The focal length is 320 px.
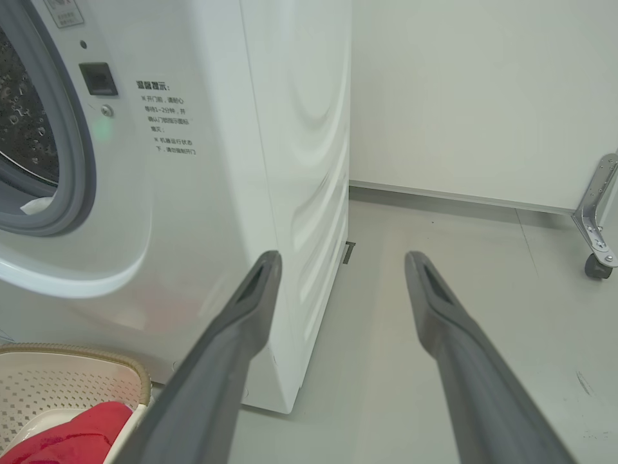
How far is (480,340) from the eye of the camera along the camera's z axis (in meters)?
0.074

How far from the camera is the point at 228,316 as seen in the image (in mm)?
82

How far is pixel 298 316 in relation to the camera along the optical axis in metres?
0.442

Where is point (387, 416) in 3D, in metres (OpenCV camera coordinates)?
(0.123, 0.291, 0.472)

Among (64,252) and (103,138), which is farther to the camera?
(64,252)

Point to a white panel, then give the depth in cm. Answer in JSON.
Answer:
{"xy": [485, 96], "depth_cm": 69.7}

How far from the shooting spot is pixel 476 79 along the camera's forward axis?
684mm

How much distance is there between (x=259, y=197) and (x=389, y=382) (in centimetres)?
41.7

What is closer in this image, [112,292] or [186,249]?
[186,249]

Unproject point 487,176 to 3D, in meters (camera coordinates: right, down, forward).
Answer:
(0.452, -0.143, 0.789)

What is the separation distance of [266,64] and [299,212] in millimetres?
173

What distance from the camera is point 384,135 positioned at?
2.677ft

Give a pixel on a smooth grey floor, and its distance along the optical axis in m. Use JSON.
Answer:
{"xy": [497, 310], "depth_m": 0.628}

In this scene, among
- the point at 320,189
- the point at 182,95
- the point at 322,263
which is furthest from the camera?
the point at 322,263

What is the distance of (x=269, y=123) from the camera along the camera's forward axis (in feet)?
0.922

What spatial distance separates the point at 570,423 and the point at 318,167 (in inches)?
21.79

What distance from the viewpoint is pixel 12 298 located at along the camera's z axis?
44.4 cm

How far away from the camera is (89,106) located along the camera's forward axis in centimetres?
24.9

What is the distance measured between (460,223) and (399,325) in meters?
0.425

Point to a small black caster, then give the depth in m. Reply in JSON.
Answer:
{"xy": [595, 265], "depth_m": 0.661}
